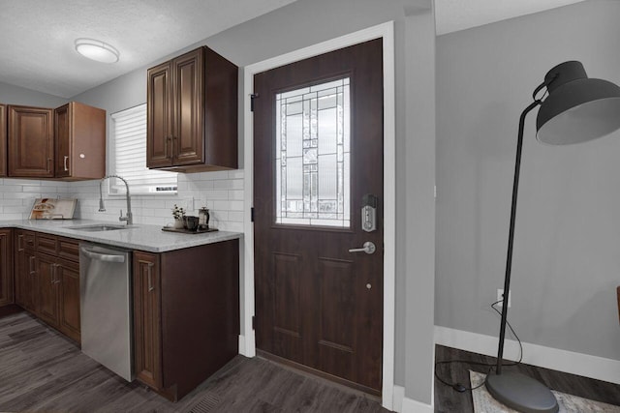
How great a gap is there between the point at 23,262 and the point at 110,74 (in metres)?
2.22

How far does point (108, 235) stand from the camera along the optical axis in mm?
2045

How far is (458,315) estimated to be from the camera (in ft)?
7.39

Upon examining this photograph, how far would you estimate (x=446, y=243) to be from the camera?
229 centimetres

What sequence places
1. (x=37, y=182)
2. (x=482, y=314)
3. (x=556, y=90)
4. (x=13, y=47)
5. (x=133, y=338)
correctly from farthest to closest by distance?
(x=37, y=182) > (x=13, y=47) > (x=482, y=314) > (x=133, y=338) > (x=556, y=90)

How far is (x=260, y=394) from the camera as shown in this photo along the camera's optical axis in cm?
175

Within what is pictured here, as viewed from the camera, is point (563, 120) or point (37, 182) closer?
point (563, 120)

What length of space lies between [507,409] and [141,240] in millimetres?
2449

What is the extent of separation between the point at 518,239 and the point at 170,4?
312 centimetres

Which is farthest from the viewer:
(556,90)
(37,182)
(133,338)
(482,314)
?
(37,182)

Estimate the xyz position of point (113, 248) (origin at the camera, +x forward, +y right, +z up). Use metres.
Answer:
(1.86, -1.33, -0.28)

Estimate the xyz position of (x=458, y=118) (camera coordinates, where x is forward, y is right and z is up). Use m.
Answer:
(2.21, 1.19, 0.71)

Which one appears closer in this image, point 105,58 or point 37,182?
point 105,58

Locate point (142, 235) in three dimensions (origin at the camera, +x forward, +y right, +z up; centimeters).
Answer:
(206, -125, -22)

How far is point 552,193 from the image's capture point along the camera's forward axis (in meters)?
1.95

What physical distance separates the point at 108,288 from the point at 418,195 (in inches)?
81.8

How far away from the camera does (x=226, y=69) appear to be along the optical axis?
7.02 feet

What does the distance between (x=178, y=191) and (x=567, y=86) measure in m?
2.81

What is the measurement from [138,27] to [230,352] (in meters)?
2.75

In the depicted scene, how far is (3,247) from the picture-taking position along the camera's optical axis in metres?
2.91

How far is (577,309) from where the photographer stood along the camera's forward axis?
1.89 meters

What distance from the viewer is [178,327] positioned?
67.5 inches

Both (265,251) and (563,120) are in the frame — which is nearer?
(563,120)
